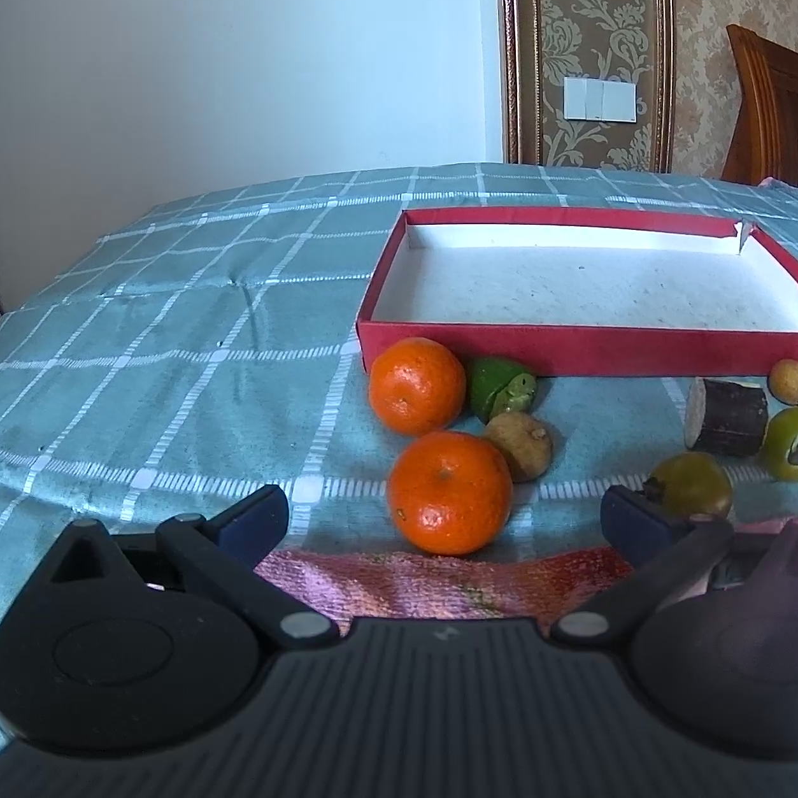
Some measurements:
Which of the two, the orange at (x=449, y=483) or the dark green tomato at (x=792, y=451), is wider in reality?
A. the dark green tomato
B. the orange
B. the orange
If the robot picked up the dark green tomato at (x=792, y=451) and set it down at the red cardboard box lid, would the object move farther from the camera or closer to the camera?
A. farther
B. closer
A. farther
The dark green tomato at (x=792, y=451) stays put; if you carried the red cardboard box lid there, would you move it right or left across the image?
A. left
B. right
B. right
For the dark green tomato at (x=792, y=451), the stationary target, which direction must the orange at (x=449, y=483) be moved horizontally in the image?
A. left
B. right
B. right
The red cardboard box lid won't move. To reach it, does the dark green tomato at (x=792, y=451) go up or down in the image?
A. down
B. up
B. up
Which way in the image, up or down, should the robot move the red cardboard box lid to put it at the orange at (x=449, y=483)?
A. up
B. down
B. down
